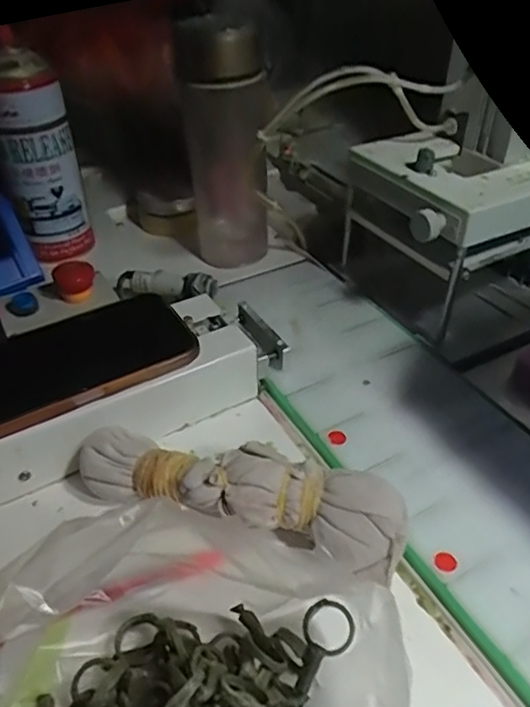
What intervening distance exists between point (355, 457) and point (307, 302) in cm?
16.0

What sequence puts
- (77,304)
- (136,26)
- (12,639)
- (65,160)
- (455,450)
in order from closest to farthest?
(12,639) < (455,450) < (77,304) < (65,160) < (136,26)

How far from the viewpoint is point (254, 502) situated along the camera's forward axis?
291mm

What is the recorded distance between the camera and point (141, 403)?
34.8 centimetres

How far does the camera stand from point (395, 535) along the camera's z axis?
285mm

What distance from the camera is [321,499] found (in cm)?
28.9

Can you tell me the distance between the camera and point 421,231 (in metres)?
0.369

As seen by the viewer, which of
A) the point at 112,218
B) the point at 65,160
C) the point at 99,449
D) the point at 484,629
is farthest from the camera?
the point at 112,218

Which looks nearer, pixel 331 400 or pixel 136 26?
pixel 331 400

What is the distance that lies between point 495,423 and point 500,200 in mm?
140

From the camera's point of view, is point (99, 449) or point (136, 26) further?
point (136, 26)

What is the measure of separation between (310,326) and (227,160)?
177 millimetres

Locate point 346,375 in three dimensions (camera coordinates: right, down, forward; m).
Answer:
(0.056, 0.015, 0.402)

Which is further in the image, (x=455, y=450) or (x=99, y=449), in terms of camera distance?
(x=455, y=450)

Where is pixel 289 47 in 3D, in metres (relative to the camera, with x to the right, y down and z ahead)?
(0.038, -0.475, 0.912)

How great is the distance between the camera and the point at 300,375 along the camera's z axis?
0.397 metres

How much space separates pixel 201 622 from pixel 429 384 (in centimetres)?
21.0

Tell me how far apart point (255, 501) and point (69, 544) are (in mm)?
103

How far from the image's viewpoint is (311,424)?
0.367m

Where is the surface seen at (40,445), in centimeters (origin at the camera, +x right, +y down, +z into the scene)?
(-12.5, 5.1, 32.4)

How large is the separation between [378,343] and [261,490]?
0.179m

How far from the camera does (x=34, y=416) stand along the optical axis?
0.313m

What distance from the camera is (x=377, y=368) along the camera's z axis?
40.8cm
